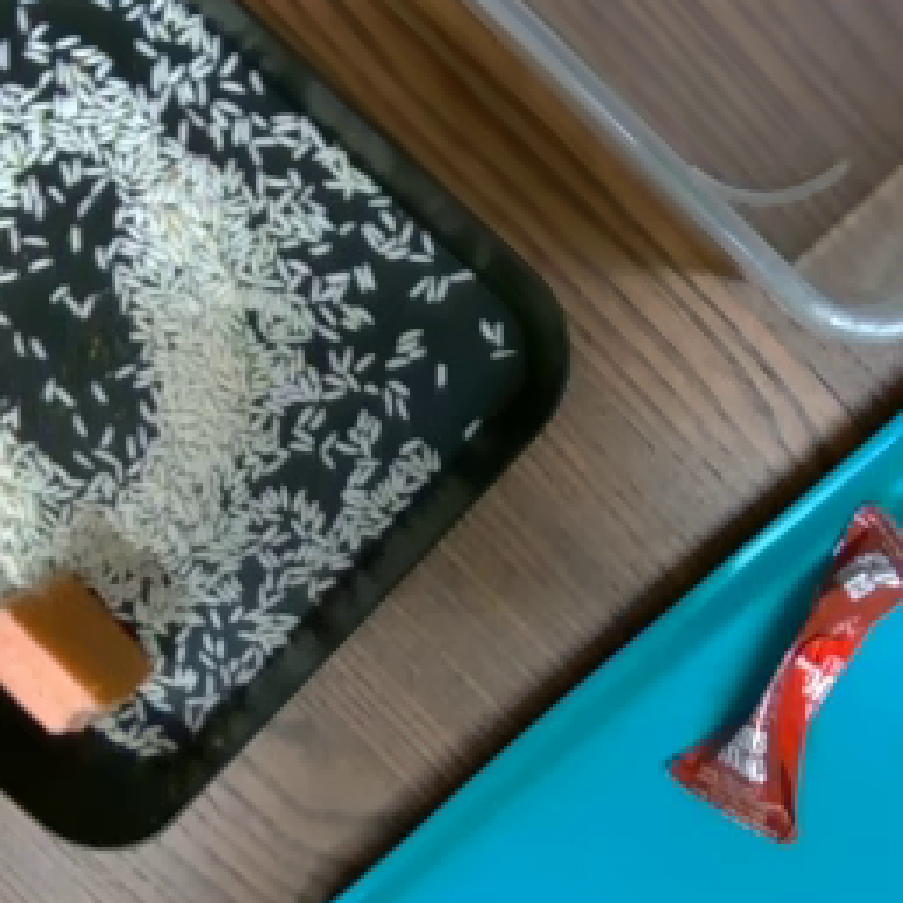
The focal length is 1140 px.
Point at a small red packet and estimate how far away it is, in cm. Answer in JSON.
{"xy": [740, 775], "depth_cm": 29.1}
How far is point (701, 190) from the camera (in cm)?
19.3
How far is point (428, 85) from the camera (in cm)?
28.4
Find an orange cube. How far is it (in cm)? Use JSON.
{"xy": [54, 645], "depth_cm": 28.9}
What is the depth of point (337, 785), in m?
0.329
